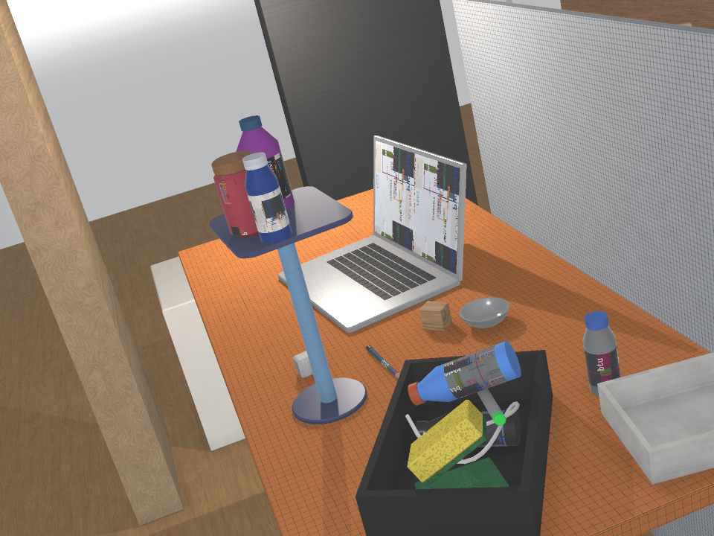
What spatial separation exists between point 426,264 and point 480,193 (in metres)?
2.653

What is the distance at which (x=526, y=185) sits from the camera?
2.126 metres

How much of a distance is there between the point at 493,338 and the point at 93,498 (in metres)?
1.734

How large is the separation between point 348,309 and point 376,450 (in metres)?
0.552

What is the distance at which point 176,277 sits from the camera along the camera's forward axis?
2.848m

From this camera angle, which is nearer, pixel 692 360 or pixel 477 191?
pixel 692 360

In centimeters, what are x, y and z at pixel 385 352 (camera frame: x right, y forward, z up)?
(4.7, 150.1, -13.9)

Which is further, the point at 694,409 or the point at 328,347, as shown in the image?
the point at 328,347

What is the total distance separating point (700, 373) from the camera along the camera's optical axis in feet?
3.943

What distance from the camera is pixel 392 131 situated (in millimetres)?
2471

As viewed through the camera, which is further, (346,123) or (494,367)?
(346,123)

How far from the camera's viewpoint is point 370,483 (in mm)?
1074

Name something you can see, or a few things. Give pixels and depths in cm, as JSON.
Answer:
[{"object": "bottle", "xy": [599, 351], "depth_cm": 121.7}, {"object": "pencil", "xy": [383, 361], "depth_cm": 145.7}]

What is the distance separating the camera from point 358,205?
86.08 inches

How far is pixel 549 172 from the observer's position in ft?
6.516

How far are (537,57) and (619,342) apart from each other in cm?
73.5

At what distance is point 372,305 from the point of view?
164.4cm

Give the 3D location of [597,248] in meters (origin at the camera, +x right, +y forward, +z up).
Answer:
(0.498, 1.882, 0.041)
